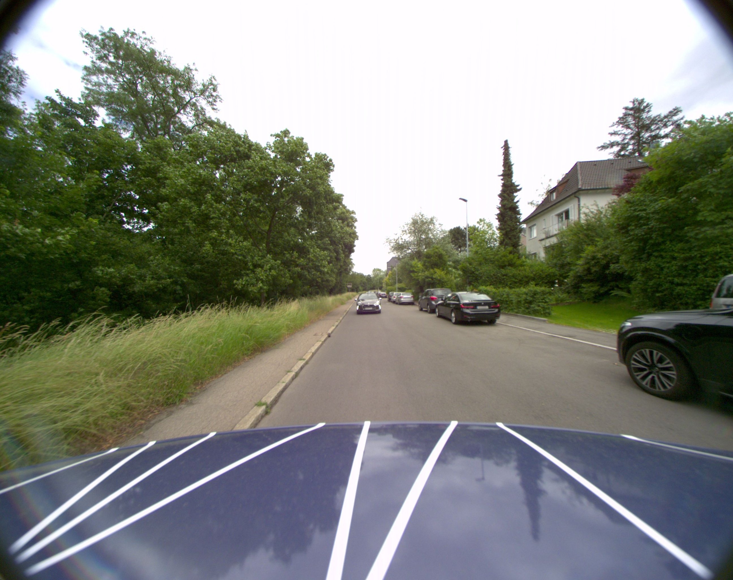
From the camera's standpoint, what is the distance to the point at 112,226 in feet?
42.9

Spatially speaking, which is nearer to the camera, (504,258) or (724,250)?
(724,250)

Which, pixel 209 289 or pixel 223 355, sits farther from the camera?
pixel 209 289

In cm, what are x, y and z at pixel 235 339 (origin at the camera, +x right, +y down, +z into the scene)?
(-289, 102, 559)

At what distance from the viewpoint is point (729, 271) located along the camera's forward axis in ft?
23.1

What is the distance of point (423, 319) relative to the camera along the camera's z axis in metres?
14.3

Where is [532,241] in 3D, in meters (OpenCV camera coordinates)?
(18.40, -5.74, 28.86)

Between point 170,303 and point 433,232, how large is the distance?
35.1 metres

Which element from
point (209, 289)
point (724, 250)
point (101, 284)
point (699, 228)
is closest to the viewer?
point (724, 250)

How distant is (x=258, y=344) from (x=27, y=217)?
8.85m

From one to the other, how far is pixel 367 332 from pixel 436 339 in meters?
3.12

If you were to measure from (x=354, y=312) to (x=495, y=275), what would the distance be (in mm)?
10619

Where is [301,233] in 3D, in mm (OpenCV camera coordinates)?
(-4454, -3931, 17132)

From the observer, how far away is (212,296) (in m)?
20.5

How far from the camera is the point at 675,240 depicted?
8.41 metres

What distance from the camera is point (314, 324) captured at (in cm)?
1307

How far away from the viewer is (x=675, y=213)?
8771 mm

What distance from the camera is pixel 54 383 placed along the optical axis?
245 centimetres

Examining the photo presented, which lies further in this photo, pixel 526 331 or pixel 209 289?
pixel 209 289

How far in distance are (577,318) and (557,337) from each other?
191 inches

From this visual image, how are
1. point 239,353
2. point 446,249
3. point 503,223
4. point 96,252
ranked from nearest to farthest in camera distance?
point 239,353 < point 96,252 < point 503,223 < point 446,249

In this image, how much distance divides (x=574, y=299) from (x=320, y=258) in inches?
589

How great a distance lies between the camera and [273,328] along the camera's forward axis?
6796 mm
